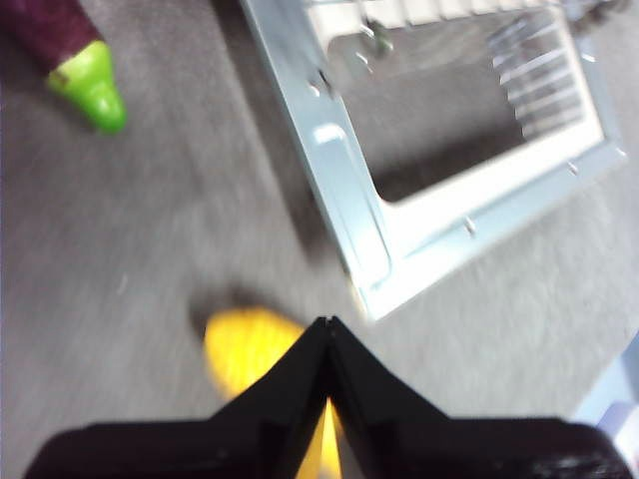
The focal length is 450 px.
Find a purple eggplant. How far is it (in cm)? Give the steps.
Position in the image: (70, 39)
Opposite edges: (45, 76), (99, 33)
Apparent size = sqrt((99 - 45)**2 + (76 - 33)**2) = 69 px
Physical size ~ 2.7 cm
Distance from the camera = focal length * physical size / apparent size = 450 * 2.7 / 69 = 17.6 cm
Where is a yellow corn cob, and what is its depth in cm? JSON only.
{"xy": [246, 345], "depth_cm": 18.8}
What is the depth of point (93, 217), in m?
0.190
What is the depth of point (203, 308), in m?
0.210
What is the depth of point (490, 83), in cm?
34.8
